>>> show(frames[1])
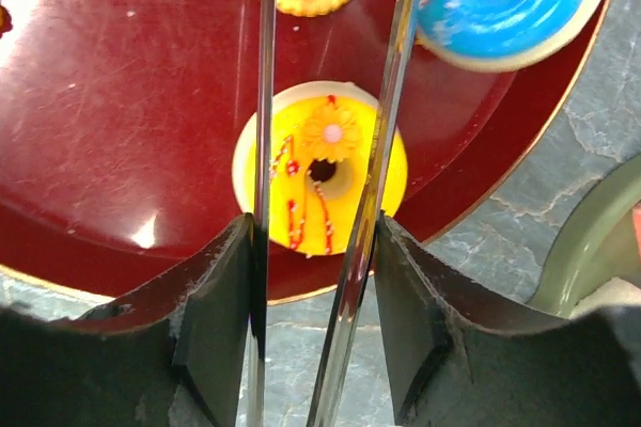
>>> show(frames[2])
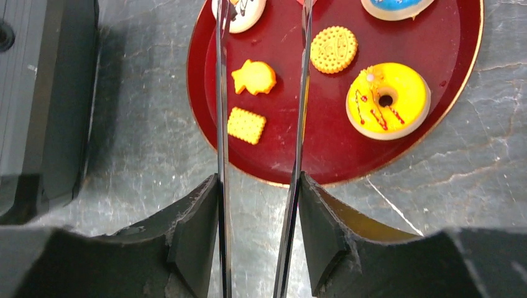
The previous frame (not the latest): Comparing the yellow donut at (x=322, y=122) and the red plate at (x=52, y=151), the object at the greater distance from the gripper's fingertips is the red plate.
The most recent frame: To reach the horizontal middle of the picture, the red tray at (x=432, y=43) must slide left.
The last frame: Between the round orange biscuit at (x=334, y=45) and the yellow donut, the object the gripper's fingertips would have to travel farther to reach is the round orange biscuit.
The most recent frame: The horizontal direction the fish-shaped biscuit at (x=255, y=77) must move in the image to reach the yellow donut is right.
